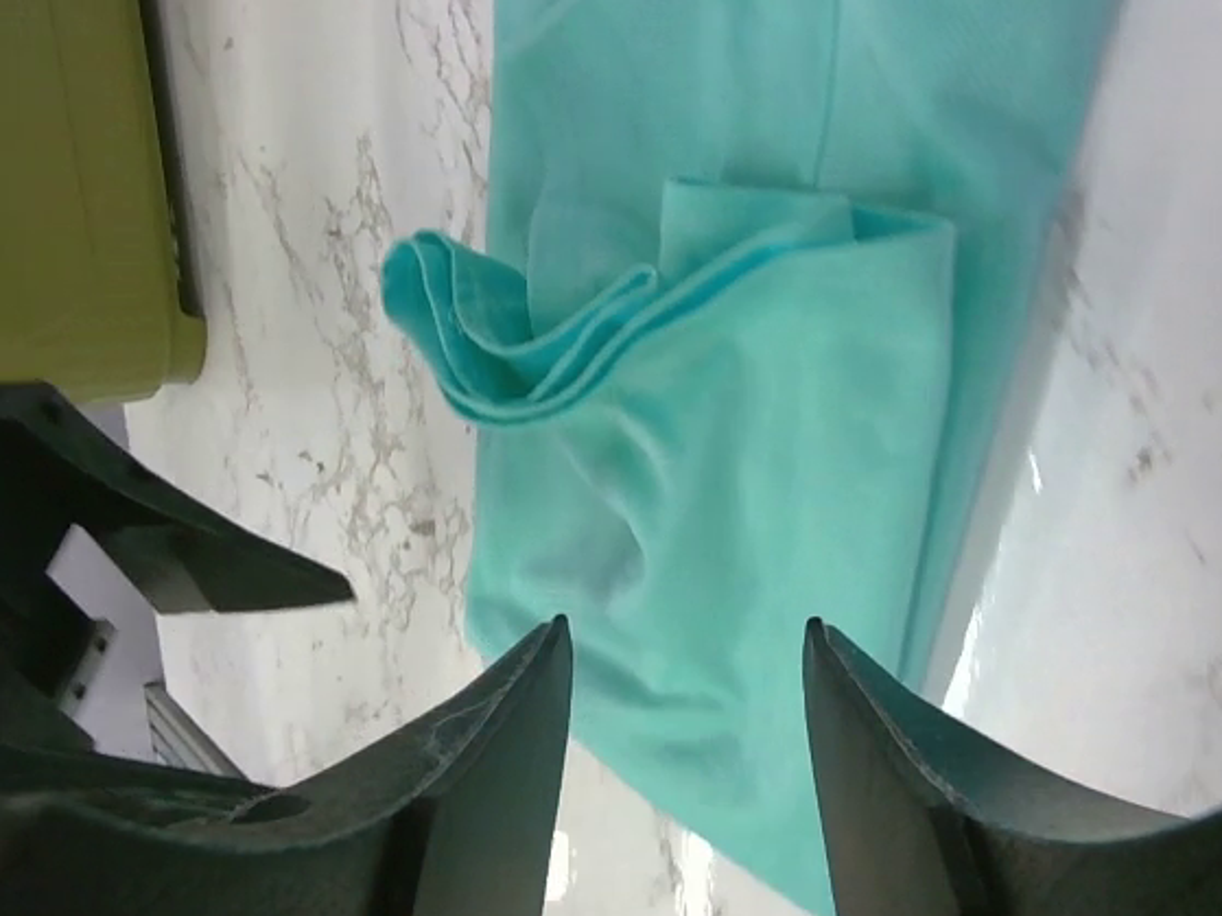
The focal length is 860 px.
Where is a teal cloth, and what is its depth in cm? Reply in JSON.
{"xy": [726, 348], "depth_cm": 22.6}
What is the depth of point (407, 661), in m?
0.47
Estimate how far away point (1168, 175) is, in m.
0.19
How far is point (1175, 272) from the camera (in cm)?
18.9
